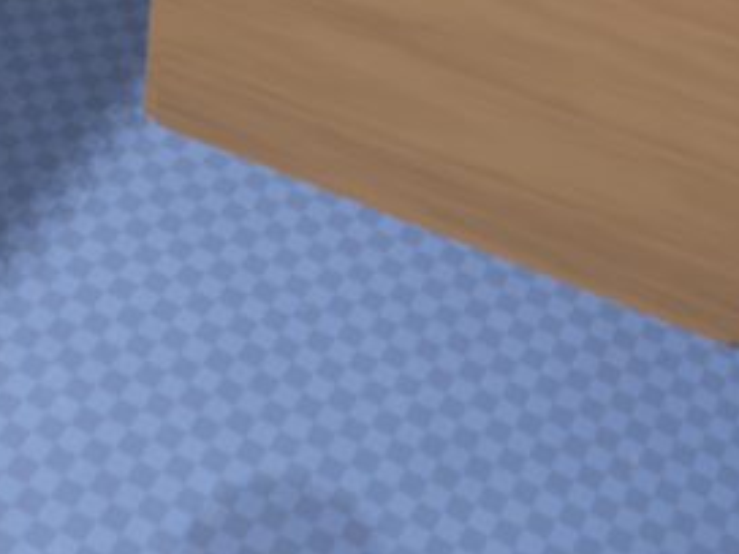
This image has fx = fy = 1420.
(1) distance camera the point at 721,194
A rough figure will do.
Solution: 616 millimeters
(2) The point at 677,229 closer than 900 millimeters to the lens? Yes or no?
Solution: yes
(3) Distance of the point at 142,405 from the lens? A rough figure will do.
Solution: 606 millimeters
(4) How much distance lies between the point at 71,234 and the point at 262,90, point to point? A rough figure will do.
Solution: 110 millimeters
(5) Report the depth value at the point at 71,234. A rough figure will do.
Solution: 653 millimeters
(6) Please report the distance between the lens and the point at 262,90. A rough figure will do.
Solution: 660 millimeters
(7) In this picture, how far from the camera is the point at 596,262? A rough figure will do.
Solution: 672 millimeters
